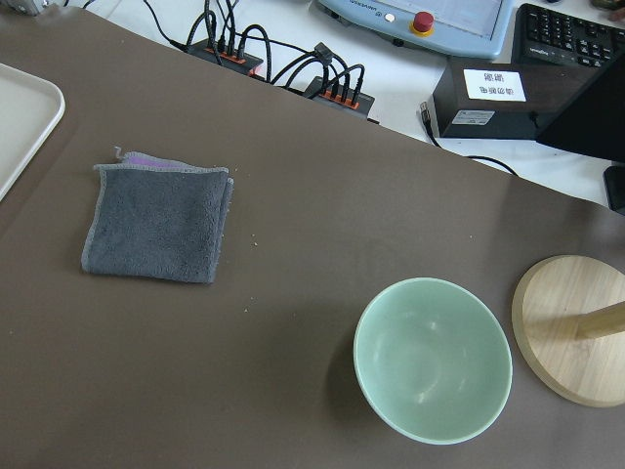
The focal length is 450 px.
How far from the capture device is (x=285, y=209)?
47.3cm

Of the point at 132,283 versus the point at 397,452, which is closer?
the point at 397,452

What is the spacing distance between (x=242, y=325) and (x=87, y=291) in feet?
0.486

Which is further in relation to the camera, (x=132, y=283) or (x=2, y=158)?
(x=2, y=158)

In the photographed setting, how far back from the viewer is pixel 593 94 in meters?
0.427

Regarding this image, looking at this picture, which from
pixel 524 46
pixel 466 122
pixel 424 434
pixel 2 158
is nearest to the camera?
pixel 424 434

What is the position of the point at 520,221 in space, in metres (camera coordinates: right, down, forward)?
(0.226, -0.013, 0.495)

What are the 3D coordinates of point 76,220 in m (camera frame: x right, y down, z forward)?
(-0.234, -0.013, 0.446)

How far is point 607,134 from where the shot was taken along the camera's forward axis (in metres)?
0.474

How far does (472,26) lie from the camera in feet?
2.282

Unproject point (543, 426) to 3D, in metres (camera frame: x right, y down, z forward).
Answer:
(0.212, 0.179, 0.416)

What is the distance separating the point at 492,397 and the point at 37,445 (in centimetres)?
37.7

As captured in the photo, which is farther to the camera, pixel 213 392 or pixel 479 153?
pixel 479 153

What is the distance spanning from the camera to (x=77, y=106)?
494 mm

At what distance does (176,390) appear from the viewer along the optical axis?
0.396m

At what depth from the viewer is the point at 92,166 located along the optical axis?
1.541ft

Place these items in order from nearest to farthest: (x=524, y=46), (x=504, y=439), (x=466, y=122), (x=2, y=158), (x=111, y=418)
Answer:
(x=111, y=418) < (x=504, y=439) < (x=2, y=158) < (x=466, y=122) < (x=524, y=46)

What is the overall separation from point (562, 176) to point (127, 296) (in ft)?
1.938

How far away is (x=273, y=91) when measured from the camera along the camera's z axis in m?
0.528

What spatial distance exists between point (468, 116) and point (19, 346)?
1.879ft

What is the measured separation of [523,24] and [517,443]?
24.72 inches

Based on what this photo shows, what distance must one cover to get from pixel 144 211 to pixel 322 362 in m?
0.227

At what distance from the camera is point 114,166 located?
0.456m
